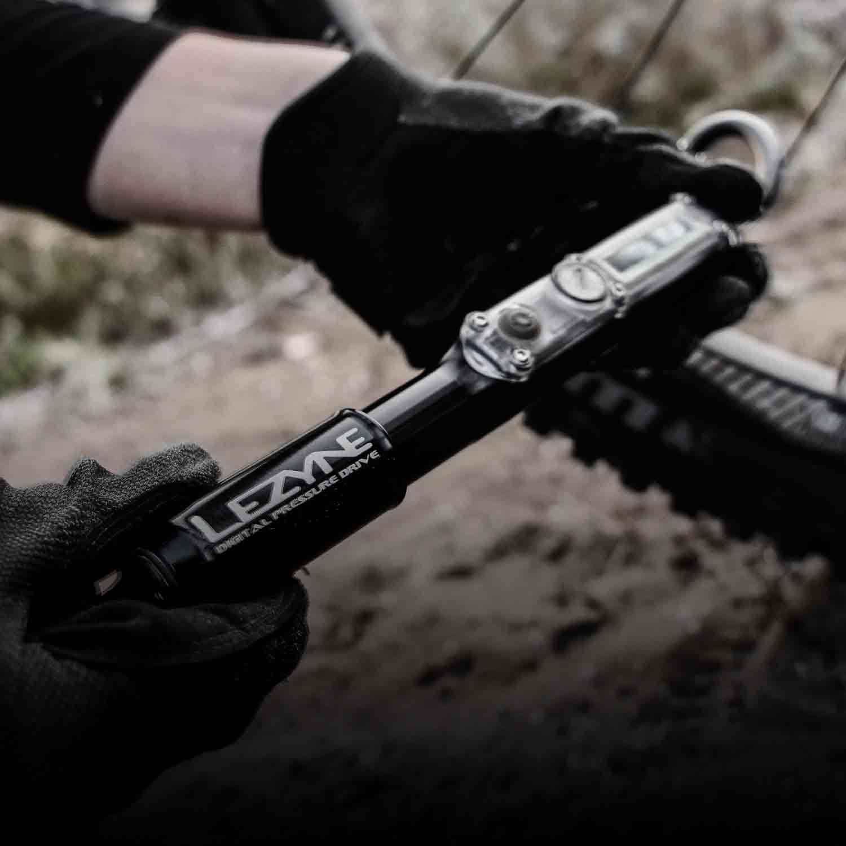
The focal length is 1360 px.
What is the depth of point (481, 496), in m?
0.599
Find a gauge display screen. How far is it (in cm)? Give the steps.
Position in the image: (650, 245)
Opposite edges: (611, 265), (690, 223)
Apparent span = sqrt((690 - 611)^2 + (265 - 223)^2) = 89 px
Real span: about 2.9 cm
Depth = focal length * real span / apparent span = 1360 * 2.9 / 89 = 44.3 cm
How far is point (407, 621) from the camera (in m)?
0.529
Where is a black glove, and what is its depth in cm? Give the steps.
Position in the image: (468, 194)
Opposite edges: (261, 184), (756, 211)
Apparent span = sqrt((756 - 261)^2 + (211 - 184)^2) = 496 px
Real span: about 17.1 cm
Depth = focal length * real span / apparent span = 1360 * 17.1 / 496 = 46.9 cm
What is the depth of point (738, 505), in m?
0.498
